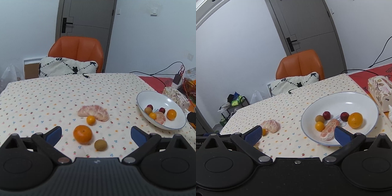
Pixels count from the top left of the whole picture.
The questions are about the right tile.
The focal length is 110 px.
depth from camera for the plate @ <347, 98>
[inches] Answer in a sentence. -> The camera is separated from the plate @ <347, 98> by 12.8 in.
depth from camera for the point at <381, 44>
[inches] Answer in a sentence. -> The camera is separated from the point at <381, 44> by 25.1 in.
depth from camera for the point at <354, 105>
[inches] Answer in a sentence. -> The camera is separated from the point at <354, 105> by 11.7 in.
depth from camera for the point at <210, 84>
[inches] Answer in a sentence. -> The camera is separated from the point at <210, 84> by 74.9 in.
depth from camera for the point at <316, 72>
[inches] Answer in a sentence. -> The camera is separated from the point at <316, 72> by 34.7 in.
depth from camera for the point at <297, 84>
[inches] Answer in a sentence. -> The camera is separated from the point at <297, 84> by 37.4 in.
